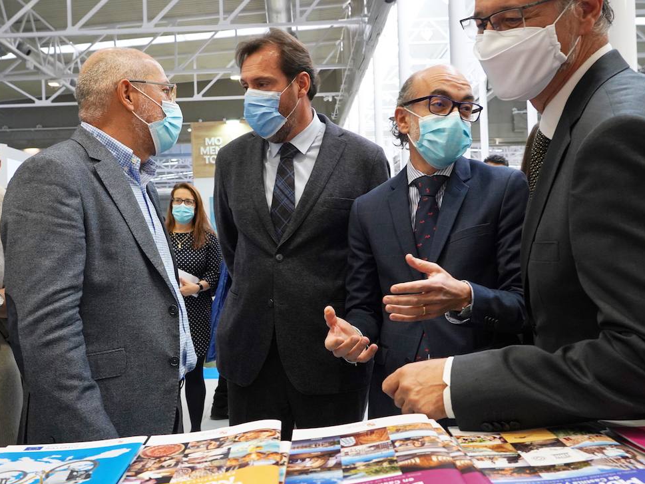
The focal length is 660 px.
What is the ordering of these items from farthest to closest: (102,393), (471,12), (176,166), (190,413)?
(176,166)
(471,12)
(190,413)
(102,393)

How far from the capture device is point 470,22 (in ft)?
5.11

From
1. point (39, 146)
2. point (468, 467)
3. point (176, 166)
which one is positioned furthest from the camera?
point (176, 166)

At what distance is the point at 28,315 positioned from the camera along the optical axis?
5.31ft

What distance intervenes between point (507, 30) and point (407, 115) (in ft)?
3.33

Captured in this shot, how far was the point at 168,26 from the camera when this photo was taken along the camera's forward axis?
405 inches

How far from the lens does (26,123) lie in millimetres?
19181

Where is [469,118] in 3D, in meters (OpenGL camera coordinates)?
(0.52, 0.44, -2.38)

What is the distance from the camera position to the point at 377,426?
3.67 ft

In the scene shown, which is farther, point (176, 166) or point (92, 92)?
point (176, 166)

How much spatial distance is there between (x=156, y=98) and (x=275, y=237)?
64 centimetres

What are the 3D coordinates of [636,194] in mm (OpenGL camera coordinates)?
(476, 73, -1026)

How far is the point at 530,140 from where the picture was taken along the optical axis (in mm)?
2151

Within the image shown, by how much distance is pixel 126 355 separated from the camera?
1.80 m

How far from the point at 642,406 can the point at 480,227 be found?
3.41 ft

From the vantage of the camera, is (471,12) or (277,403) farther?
(471,12)

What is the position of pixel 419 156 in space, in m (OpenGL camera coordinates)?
(0.34, 0.30, -2.35)

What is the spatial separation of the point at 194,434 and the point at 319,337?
1.20m

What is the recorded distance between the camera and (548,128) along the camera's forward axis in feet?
4.77

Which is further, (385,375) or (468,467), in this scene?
(385,375)

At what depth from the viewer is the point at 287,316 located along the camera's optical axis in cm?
233

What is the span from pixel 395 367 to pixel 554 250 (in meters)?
1.01

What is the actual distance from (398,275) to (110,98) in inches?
42.4
